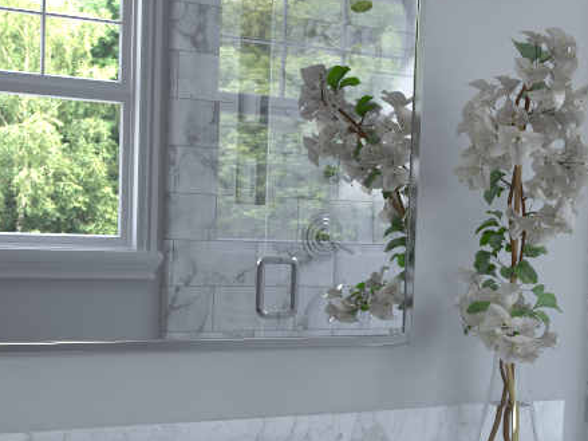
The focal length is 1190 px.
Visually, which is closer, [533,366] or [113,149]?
[113,149]

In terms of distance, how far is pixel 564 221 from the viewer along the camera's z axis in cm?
181

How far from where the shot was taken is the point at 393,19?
1942 millimetres

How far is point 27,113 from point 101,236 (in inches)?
7.7

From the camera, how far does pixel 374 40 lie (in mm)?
1928

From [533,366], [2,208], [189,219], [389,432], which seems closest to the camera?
[2,208]

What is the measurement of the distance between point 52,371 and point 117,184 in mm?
285

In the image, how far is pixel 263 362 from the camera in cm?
189

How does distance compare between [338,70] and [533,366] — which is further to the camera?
[533,366]

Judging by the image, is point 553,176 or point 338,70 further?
point 338,70

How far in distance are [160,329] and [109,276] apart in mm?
110

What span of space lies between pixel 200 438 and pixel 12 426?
278 mm

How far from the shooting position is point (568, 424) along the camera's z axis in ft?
7.12

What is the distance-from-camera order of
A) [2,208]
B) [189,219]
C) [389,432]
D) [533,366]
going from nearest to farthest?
[2,208], [189,219], [389,432], [533,366]

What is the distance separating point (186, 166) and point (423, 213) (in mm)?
439

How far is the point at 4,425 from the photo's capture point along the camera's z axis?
5.62 feet

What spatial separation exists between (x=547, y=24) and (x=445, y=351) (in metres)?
0.61

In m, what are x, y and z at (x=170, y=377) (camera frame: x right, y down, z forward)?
(-0.19, 0.24, 1.82)

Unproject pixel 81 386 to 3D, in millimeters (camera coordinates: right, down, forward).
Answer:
(-310, 244, 1760)

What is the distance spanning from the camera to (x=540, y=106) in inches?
67.8

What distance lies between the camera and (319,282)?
1.90 metres

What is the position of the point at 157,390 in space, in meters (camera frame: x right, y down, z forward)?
(-0.21, 0.26, 1.81)

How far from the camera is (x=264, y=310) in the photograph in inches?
73.1
